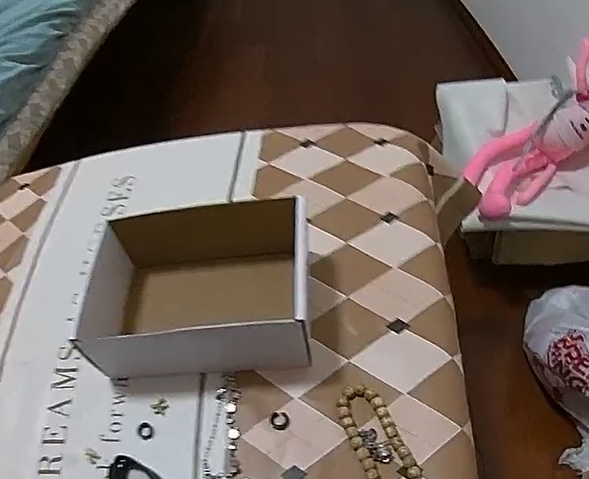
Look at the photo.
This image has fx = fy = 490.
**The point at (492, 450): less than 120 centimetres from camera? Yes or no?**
yes

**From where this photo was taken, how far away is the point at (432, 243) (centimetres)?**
approximately 44.2 centimetres

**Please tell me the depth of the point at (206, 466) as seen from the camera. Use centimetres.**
approximately 33.2 centimetres

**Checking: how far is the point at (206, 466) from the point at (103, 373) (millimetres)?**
approximately 125 millimetres

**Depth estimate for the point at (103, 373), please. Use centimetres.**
approximately 38.4 centimetres

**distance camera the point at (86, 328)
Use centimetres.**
approximately 36.3 centimetres

